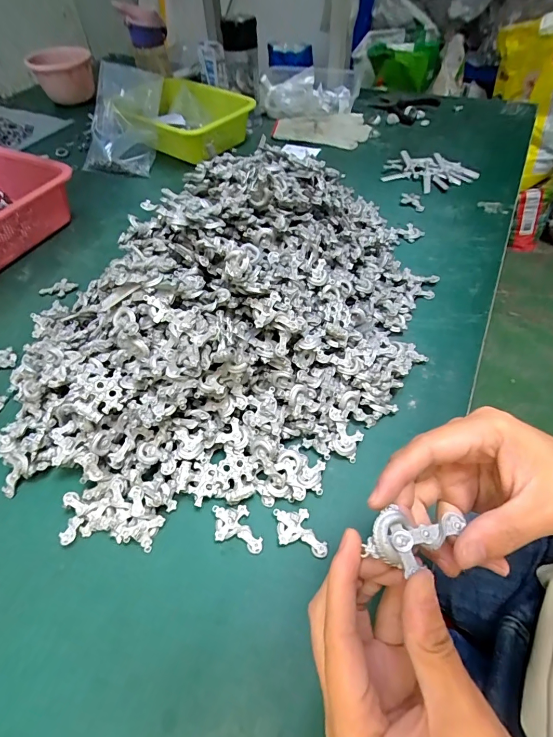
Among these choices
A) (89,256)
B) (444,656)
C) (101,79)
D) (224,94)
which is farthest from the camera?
(224,94)

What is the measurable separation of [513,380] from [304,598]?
4.125 feet

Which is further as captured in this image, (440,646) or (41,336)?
(41,336)

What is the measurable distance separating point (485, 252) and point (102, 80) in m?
0.760

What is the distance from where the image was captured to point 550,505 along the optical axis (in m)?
0.179

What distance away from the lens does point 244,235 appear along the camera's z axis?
1.258 ft

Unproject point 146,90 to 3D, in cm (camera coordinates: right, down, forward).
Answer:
(-23.7, -50.7, 70.4)

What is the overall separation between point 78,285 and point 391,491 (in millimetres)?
514

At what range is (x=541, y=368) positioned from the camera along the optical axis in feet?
4.376

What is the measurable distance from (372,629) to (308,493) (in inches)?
6.05

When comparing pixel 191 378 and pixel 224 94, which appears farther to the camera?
pixel 224 94

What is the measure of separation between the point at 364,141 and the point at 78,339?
2.349 ft

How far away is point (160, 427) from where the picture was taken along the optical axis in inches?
13.56

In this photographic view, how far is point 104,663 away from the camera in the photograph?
10.77 inches

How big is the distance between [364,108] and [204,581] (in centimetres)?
106.1

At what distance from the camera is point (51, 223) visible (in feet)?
2.029

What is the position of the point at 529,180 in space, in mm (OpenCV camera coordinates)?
(1054, -782, 1607)

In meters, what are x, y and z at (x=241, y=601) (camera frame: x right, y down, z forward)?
(-0.026, 0.176, 0.292)

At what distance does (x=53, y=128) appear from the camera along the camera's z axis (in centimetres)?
89.2

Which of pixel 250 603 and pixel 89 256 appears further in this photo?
pixel 89 256

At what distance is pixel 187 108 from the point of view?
0.880 meters

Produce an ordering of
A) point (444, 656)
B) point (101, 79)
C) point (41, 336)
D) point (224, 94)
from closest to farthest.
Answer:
point (444, 656), point (41, 336), point (101, 79), point (224, 94)

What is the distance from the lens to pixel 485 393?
4.249 feet
